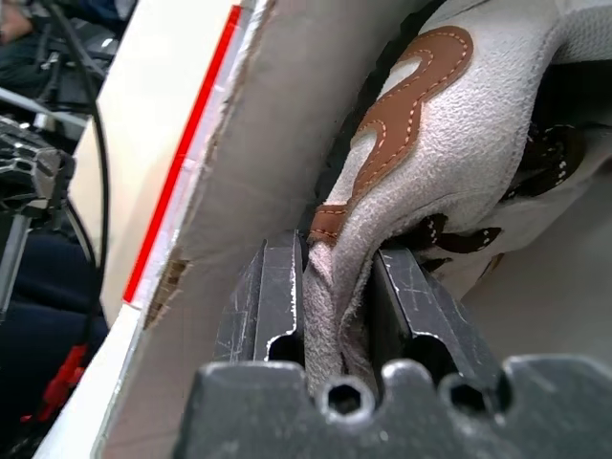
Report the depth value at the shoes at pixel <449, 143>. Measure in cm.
7.5 cm

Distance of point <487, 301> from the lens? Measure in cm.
11.6 cm

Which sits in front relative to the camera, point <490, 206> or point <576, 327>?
point <490, 206>

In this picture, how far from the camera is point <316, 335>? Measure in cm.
7.5 cm

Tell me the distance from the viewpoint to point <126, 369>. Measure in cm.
8.8 cm

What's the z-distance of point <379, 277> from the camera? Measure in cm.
7.3 cm

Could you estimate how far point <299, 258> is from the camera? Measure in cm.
7.8 cm

